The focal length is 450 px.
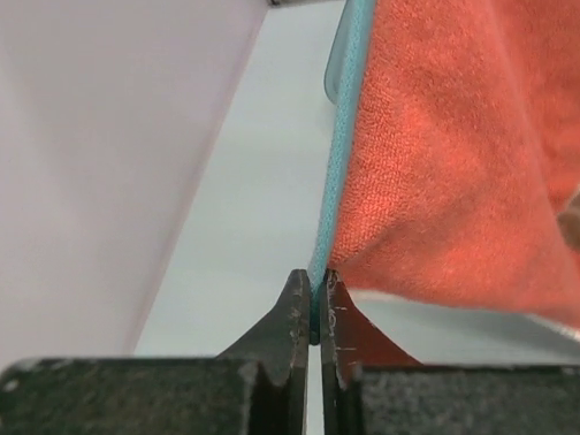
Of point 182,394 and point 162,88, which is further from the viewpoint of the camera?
point 162,88

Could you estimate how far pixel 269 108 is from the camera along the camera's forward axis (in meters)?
0.86

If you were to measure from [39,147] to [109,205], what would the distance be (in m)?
0.14

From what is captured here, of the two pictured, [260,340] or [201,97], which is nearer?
[260,340]

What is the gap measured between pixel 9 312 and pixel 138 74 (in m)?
0.41

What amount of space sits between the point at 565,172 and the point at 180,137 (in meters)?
0.70

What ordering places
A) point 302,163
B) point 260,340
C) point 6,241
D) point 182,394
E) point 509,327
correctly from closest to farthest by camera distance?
point 182,394 < point 260,340 < point 509,327 < point 6,241 < point 302,163

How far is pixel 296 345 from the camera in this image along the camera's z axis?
8.4 centimetres

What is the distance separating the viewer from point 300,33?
2.922 feet

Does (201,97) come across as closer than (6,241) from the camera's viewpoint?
No

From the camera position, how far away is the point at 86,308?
0.74 meters

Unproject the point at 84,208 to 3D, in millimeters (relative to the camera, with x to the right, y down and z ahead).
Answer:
(-318, -13, 720)

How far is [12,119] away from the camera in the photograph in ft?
2.04

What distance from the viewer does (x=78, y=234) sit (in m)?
0.72

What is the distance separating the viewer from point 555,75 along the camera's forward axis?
0.25 m

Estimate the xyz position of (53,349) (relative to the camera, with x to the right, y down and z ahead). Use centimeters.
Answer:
(-36.2, 20.3, 70.8)

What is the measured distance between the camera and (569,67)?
9.58 inches

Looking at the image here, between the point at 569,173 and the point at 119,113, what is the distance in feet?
2.21

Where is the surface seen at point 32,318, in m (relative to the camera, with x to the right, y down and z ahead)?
(-0.375, 0.148, 0.677)

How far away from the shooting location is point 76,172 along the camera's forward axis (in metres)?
0.70

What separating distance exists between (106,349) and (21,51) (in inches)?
18.67

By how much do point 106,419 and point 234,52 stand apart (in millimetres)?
966

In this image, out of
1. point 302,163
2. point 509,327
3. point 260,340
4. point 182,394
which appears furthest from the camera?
point 302,163
